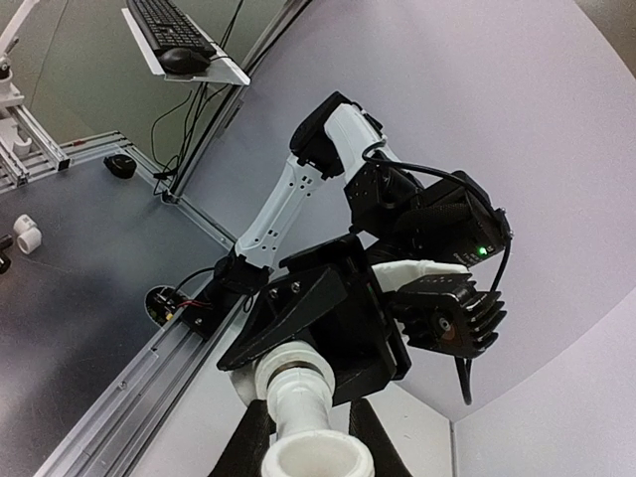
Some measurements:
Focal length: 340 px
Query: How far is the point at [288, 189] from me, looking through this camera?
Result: 54.8 cm.
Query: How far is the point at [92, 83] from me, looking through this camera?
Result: 113.6 cm.
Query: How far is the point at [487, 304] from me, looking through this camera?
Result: 13.1 cm.
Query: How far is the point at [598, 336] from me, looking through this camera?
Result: 68.0 cm.
